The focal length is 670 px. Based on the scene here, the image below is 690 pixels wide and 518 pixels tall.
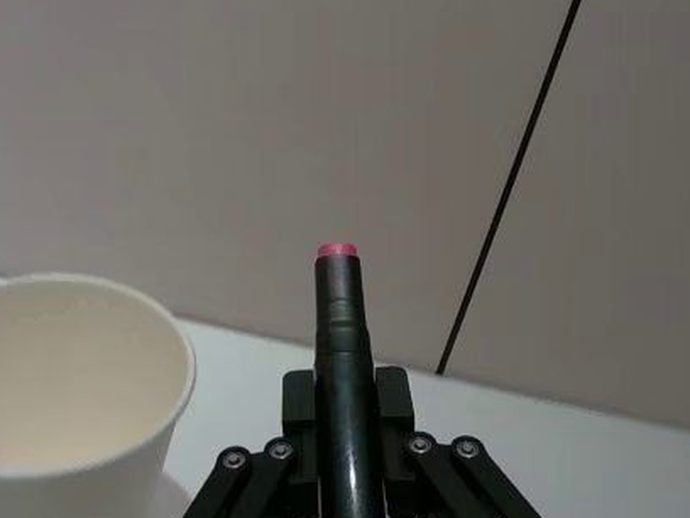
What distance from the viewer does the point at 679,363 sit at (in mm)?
409

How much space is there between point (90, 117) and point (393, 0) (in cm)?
17.3

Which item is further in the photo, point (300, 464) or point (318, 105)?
point (318, 105)

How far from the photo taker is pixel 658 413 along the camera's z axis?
433mm

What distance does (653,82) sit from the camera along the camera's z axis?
0.318 m

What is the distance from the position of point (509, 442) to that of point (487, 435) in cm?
1.3

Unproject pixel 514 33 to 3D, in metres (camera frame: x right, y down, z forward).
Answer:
(0.081, -0.108, 0.311)

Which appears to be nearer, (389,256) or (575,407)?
(389,256)

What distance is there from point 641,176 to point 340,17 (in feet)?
0.575

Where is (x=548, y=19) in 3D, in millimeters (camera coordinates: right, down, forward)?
(96, -113, 306)

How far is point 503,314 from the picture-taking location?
0.402 metres

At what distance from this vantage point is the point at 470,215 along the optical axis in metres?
0.367

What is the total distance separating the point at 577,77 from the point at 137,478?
0.261 meters

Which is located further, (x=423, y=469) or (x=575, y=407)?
(x=575, y=407)

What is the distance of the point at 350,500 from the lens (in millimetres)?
144

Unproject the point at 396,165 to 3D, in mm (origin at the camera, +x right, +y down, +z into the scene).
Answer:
(27, -50, 354)

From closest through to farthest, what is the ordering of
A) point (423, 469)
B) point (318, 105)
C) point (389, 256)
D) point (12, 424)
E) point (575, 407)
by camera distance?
point (423, 469), point (12, 424), point (318, 105), point (389, 256), point (575, 407)

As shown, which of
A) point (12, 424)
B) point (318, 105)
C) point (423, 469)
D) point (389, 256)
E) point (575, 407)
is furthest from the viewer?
point (575, 407)

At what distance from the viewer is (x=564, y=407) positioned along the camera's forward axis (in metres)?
0.430

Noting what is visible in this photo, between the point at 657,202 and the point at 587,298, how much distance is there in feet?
0.226

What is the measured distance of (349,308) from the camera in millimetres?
168

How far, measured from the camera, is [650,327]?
1.302 ft

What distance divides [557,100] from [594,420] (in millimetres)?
211
